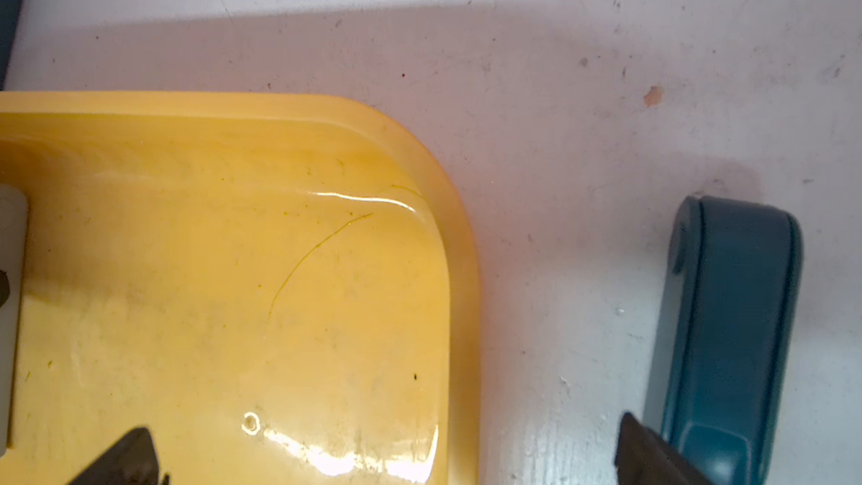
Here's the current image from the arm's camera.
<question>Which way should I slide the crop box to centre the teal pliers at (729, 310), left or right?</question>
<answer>Right.</answer>
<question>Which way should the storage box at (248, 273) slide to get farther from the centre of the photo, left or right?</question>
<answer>Left.</answer>
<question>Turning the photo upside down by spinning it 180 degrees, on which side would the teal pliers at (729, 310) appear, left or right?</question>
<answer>Left.</answer>
